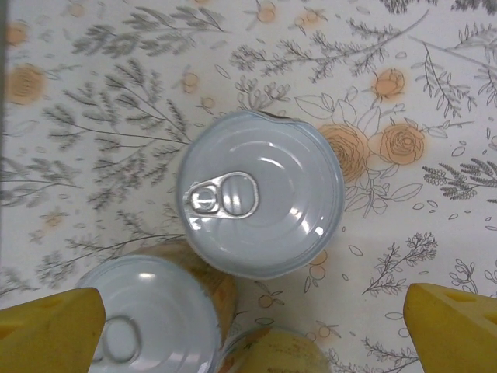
Input: Is my end effector aligned on the can located at <269, 349> inside 0.04 meters?
Output: No.
Input: How big is the gap between the gripper tips and the pale pull-tab lid located at <228, 196>?
Output: 0.054 meters from the fingertips.
Input: how far is the can located at <269, 349> in front of gripper along the direction its pointing
Output: Approx. 0.038 meters.
